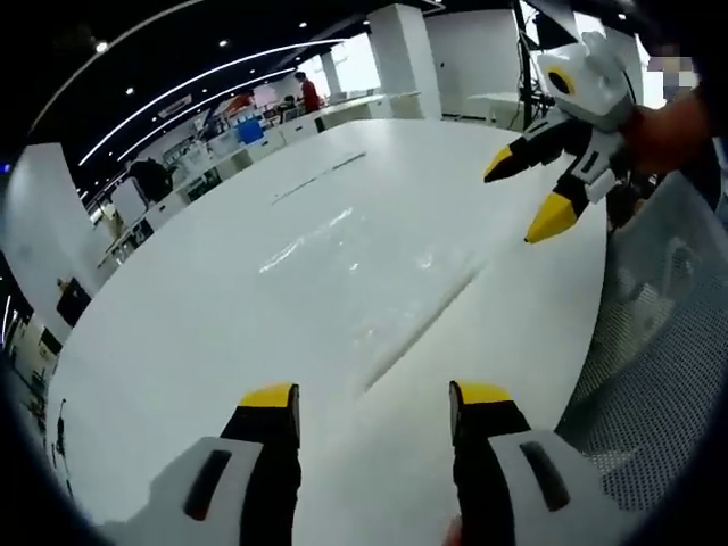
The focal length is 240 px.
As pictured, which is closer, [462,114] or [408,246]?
[408,246]

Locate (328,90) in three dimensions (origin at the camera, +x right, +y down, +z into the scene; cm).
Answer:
(-103.4, -451.2, 460.2)

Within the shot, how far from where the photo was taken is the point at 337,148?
730 millimetres

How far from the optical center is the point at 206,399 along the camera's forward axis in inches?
7.38

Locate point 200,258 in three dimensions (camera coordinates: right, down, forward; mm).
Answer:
(-346, -31, 404)

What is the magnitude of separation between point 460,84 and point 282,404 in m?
5.07

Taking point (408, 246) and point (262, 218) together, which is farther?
point (262, 218)

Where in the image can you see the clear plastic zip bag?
(364, 279)

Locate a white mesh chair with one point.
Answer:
(660, 365)

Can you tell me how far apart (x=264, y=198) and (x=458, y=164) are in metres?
0.46

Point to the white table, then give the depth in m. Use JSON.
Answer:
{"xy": [182, 341], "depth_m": 0.252}

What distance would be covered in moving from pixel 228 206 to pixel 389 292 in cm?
58.1

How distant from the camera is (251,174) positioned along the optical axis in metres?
0.78

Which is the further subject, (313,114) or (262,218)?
(313,114)

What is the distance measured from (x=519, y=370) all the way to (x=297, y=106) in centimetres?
472.7

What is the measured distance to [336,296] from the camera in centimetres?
25.9

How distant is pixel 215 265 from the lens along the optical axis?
1.200 feet

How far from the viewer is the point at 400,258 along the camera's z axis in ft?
0.91

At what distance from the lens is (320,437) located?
155mm

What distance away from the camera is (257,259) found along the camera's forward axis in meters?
0.34
